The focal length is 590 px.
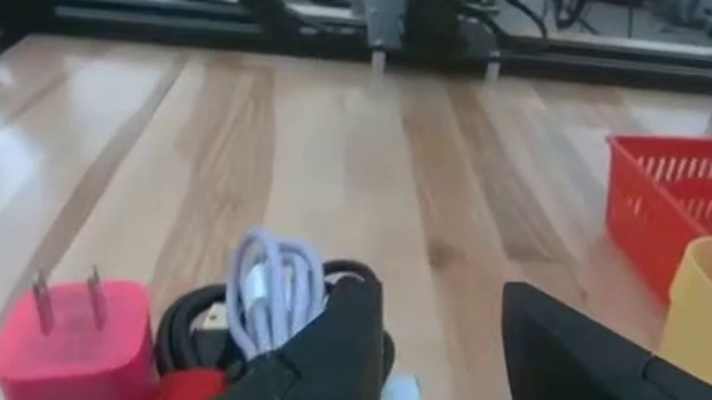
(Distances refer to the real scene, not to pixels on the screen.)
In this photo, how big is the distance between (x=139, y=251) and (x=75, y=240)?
0.106 ft

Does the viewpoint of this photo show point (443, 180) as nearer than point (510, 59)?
Yes

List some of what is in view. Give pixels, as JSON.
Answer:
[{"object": "white cable", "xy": [274, 288]}]

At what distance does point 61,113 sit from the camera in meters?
0.411

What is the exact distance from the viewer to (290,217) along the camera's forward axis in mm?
333

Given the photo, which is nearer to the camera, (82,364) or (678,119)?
(82,364)

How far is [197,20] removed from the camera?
0.547m

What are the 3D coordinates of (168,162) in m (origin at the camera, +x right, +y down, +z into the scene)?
(-0.115, -0.023, 0.371)

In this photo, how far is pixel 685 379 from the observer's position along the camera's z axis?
67 millimetres

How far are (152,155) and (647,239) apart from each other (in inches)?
11.50

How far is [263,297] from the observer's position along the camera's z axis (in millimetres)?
169

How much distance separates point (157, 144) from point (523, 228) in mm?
236

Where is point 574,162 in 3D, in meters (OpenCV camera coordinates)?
(0.160, -0.027, 0.423)

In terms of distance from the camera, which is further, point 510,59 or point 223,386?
point 510,59

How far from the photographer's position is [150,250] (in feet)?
0.977

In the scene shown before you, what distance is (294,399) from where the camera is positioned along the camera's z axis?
0.209 feet

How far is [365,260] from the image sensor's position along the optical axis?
0.305 m

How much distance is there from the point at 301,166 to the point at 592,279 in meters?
0.188
